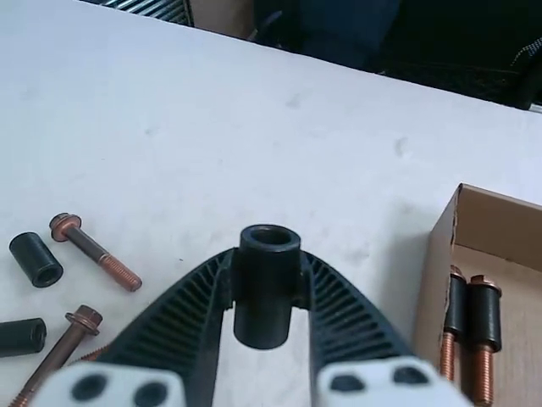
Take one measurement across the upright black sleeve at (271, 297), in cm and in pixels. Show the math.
Real size ≈ 4.1 cm
Opposite edges: (271, 225), (271, 348)
Size in the image = 348 - 225 = 123 px
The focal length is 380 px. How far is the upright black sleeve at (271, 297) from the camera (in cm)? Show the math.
Depth = focal length * real size / size in the image = 380 * 4.1 / 123 = 12.7 cm
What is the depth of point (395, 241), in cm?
28.4
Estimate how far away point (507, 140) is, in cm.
38.9
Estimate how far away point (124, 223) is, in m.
0.276
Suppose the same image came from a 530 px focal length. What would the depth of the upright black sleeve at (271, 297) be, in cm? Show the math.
Depth = focal length * real size / size in the image = 530 * 4.1 / 123 = 17.7 cm
